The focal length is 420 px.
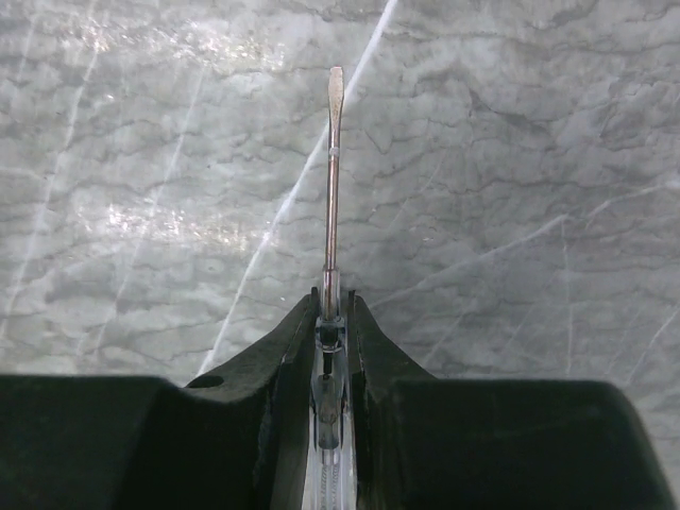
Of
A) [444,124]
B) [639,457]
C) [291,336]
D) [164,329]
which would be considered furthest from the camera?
[164,329]

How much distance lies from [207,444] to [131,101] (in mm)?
125

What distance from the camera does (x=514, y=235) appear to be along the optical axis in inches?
5.67

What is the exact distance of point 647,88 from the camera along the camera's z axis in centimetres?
12.8

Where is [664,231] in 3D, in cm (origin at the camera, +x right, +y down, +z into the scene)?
(10.9, -0.7, 14.2)

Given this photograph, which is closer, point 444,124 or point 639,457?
point 639,457

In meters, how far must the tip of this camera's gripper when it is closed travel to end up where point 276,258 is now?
0.026

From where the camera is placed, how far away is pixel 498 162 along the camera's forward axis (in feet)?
0.447

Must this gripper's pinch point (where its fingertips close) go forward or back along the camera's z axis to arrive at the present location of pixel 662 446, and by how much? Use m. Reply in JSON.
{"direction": "forward", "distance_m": 0.021}

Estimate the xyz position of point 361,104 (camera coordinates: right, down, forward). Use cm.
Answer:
(0.4, -4.7, 13.2)

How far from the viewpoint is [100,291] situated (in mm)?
156

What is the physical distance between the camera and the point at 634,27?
123 millimetres

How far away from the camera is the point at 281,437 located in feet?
0.230

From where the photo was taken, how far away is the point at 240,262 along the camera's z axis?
0.150 metres

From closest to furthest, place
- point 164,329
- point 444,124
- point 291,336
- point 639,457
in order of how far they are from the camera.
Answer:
point 639,457 → point 291,336 → point 444,124 → point 164,329

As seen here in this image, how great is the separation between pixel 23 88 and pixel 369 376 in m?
0.144

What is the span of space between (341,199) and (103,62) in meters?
0.086

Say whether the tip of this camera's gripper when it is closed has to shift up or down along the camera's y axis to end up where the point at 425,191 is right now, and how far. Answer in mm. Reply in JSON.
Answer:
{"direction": "up", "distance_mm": 39}

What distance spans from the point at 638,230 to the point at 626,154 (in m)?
0.027

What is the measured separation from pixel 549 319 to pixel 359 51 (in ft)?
0.376

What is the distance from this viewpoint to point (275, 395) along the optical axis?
67 millimetres

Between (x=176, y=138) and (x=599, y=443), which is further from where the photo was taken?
(x=176, y=138)

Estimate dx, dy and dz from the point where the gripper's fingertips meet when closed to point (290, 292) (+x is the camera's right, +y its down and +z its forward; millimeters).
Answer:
(-16, -4, 4)

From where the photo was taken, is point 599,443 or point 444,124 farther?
point 444,124

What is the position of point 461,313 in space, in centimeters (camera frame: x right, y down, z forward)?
(4.2, 2.2, 15.4)

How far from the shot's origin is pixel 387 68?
0.422ft

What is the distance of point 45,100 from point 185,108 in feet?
0.151
